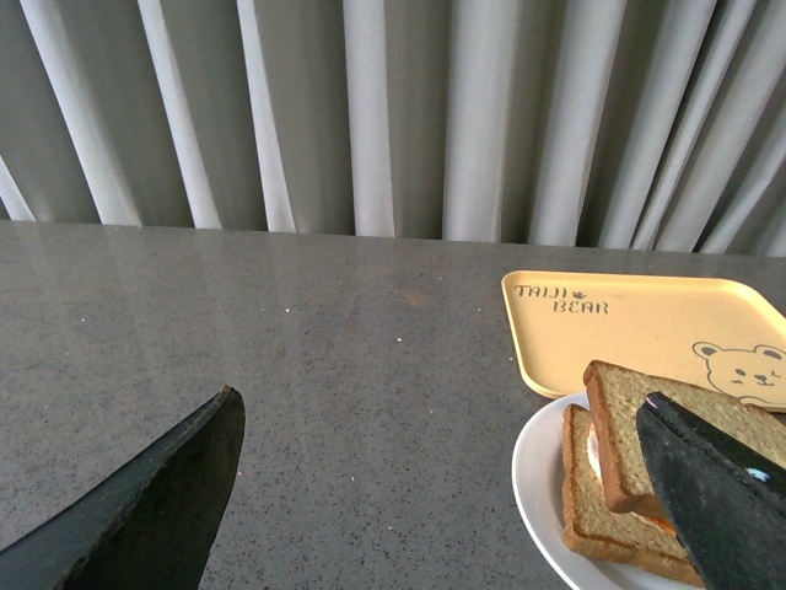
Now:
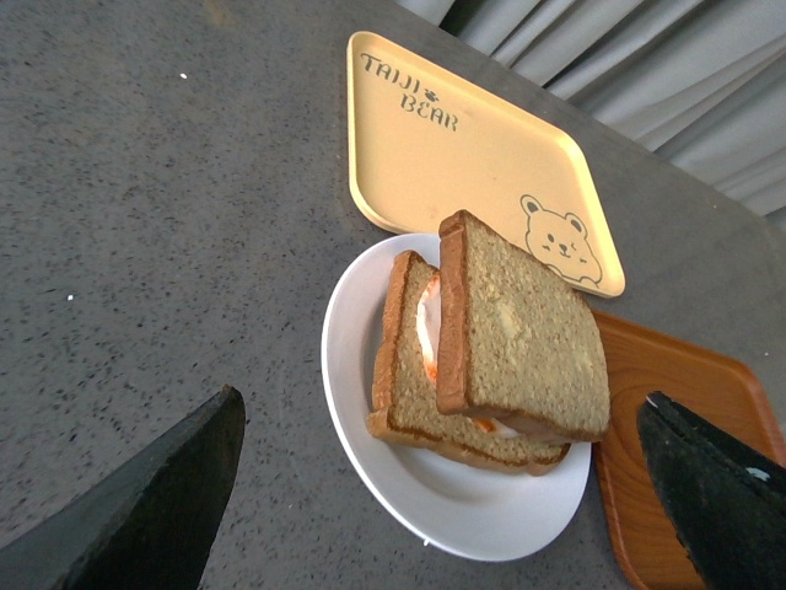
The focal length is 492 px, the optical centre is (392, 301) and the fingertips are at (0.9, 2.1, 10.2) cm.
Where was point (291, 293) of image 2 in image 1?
[491, 458]
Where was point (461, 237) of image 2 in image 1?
[595, 379]
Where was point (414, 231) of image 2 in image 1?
[576, 392]
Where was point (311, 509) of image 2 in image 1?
out of view
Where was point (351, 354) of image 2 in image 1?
[541, 489]
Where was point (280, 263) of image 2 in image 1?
[480, 439]
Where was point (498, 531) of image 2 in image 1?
out of view
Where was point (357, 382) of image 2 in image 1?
[549, 509]
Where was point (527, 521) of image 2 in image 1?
out of view
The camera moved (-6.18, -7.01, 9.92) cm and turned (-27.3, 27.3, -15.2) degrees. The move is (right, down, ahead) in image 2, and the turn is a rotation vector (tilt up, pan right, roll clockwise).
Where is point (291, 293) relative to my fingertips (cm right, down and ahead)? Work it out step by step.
Same point in image 1: (491, 458)
Lens distortion: small
With the camera's turn undone = (491, 458) rotated by (27.3, -27.3, 15.2) degrees = (237, 205)
Shift in y = 205 - 293 = -88 px
Pixels from centre = 205 - 301 = -96 px
Depth = (focal length * move down - pixels from centre * move ahead) / shift = (492 * (-7.01) - (-96) * 9.92) / (-88) = (-3448.92 - (-952.32)) / (-88) = -2496.6 / (-88) = 28.4 cm
Right of the camera = (x - centre x) * depth / focal length = (291 - 392) * 28.4 / 492 = -5.8 cm
Down from the camera = (y - centre y) * depth / focal length = (293 - 301) * 28.4 / 492 = -0.5 cm
Offset = (right, down, depth) - fingertips = (-5.8, -0.5, 28.4) - (0.9, 2.1, 10.2) = (-6.7, -2.6, 18.2) cm
If I closed now, would that point be between the fingertips? no
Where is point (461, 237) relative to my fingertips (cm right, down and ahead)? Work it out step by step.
Same point in image 1: (595, 379)
Lens distortion: small
With the camera's turn undone = (595, 379) rotated by (27.3, -27.3, 15.2) degrees = (356, 158)
Shift in x = 356 - 461 = -105 px
Pixels from centre = 356 - 392 = -36 px
Depth = (focal length * move right - pixels from centre * move ahead) / shift = (492 * (-6.18) - (-36) * 9.92) / (-105) = (-3040.56 - (-357.12)) / (-105) = -2683.44 / (-105) = 25.6 cm
Right of the camera = (x - centre x) * depth / focal length = (461 - 392) * 25.6 / 492 = 3.6 cm
Down from the camera = (y - centre y) * depth / focal length = (237 - 301) * 25.6 / 492 = -3.3 cm
Offset = (right, down, depth) - fingertips = (3.6, -3.3, 25.6) - (0.9, 2.1, 10.2) = (2.7, -5.4, 15.4) cm
If I closed now, would that point be between the fingertips? no
